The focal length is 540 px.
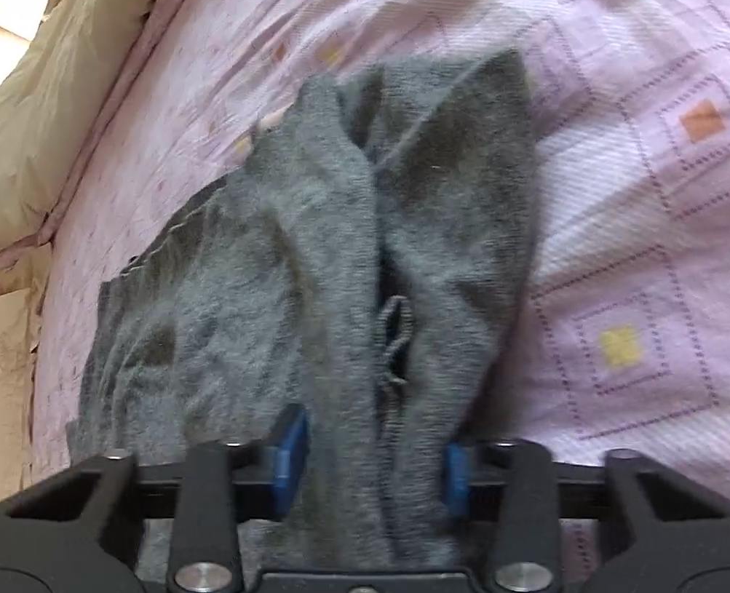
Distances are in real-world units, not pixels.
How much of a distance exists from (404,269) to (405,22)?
0.117 metres

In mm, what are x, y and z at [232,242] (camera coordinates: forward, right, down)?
(240, -60, -24)

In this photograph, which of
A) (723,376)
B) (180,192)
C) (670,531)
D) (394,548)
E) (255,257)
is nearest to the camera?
(670,531)

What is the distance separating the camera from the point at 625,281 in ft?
0.369

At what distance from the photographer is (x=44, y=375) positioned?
659 millimetres

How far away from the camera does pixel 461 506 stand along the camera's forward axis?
0.292ft

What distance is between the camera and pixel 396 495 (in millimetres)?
116

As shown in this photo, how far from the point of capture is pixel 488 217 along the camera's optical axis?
132mm

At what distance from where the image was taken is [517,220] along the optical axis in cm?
12.8

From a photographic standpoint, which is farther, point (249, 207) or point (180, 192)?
point (180, 192)

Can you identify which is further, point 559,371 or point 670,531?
point 559,371

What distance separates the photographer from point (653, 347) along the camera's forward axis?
0.342 feet

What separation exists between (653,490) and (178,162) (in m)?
0.357

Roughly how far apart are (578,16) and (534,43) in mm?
16

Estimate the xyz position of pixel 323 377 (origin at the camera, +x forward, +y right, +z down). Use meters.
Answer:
(0.132, -0.010, 0.020)

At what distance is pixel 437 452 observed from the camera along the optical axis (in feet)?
0.371

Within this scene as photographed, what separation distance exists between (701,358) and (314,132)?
0.154m

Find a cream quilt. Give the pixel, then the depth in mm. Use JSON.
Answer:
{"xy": [70, 57], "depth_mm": 576}
